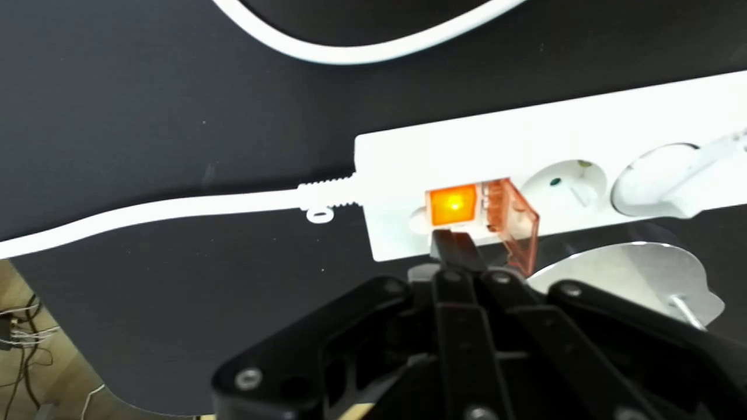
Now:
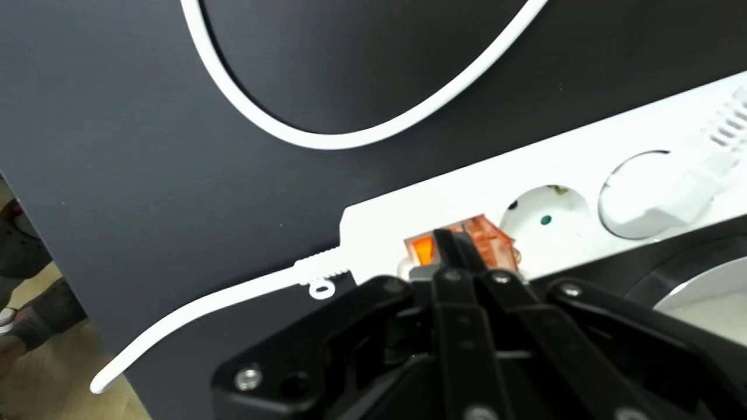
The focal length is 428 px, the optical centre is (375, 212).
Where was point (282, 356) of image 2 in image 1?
on the gripper
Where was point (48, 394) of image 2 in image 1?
out of view
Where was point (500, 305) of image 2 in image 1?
on the gripper
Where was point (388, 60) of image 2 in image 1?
out of view
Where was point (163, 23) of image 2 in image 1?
out of view
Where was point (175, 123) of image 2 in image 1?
out of view
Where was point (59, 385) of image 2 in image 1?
out of view
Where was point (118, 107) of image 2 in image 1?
out of view
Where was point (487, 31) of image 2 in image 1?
out of view
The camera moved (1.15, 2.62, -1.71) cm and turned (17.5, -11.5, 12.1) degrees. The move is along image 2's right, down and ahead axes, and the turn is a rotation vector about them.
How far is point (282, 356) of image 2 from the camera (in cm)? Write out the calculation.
Match in image 1: it moves with the camera, so can't triangulate
Depth by eye ≈ 9.2 cm
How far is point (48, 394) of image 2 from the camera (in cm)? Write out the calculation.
Match in image 1: out of view, so can't triangulate
Depth by eye ≈ 121.3 cm
